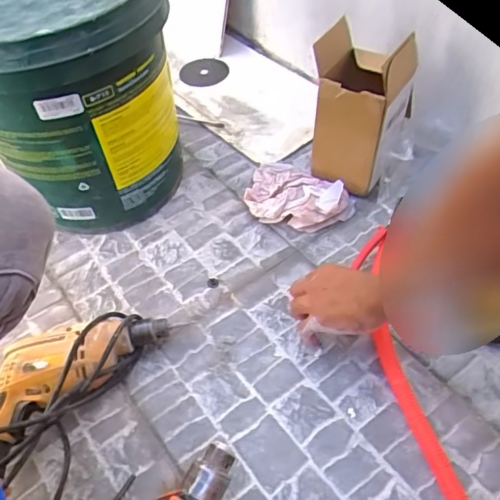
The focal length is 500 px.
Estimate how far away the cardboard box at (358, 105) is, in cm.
72.8
